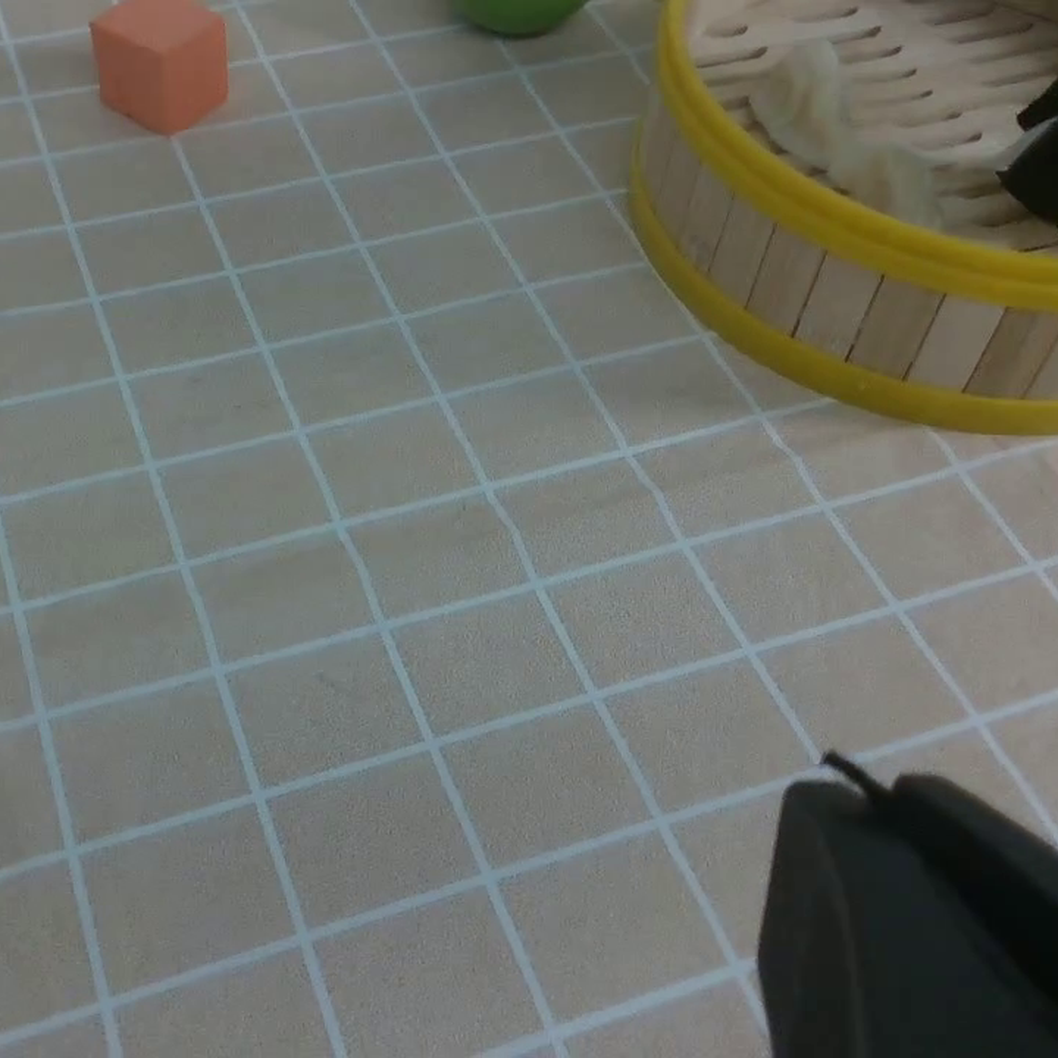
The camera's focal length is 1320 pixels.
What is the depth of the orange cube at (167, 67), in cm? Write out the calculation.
Physical size: about 4.8 cm
Edges: (97, 67), (227, 67)
Size in pixels = 227 - 97 = 130 px
Distance from the camera = focal length * physical size / size in pixels = 1320 * 4.8 / 130 = 48.7 cm
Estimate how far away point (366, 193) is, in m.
0.490
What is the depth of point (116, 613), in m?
0.368
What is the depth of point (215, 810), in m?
0.333
